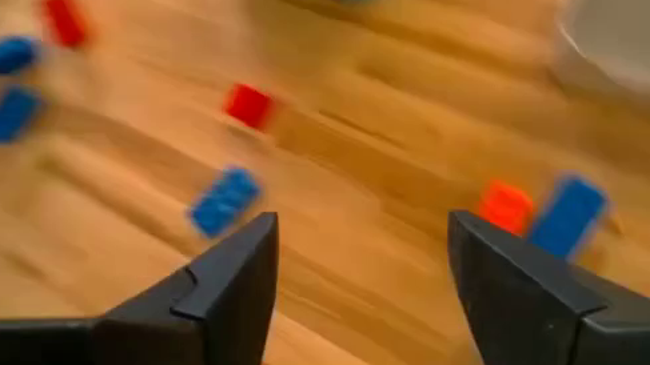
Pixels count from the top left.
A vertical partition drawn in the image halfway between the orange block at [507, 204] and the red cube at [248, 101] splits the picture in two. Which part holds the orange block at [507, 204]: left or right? Right.
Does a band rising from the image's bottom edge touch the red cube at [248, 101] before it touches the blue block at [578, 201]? No.
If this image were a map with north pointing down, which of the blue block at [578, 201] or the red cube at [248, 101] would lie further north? The blue block.
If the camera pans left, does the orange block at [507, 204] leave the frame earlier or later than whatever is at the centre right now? Earlier.
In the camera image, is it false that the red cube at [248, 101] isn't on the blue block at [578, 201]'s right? No.
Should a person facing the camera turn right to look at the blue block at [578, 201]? No.
